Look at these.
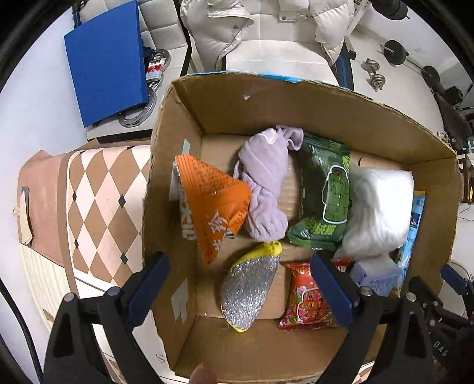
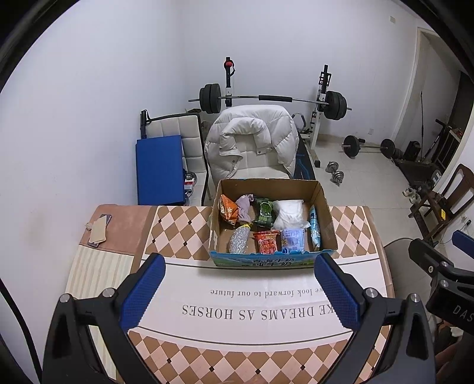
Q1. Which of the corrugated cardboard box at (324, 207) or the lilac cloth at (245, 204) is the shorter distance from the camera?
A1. the corrugated cardboard box

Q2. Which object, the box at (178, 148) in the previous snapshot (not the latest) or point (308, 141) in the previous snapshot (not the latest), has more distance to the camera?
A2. point (308, 141) in the previous snapshot (not the latest)

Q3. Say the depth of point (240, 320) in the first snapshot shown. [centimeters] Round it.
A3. approximately 17 centimeters

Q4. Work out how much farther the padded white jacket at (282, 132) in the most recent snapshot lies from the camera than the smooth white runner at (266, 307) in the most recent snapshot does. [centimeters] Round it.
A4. approximately 61 centimeters

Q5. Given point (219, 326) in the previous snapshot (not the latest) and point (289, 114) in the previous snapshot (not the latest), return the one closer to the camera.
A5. point (289, 114) in the previous snapshot (not the latest)

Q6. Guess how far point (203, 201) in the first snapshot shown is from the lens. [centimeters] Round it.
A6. approximately 12 centimeters

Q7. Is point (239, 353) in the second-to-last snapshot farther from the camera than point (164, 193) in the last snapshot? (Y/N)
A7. N

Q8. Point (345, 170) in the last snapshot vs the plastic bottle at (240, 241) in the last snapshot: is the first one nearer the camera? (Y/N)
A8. N

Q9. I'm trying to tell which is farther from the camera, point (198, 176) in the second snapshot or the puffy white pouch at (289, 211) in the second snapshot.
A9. point (198, 176) in the second snapshot

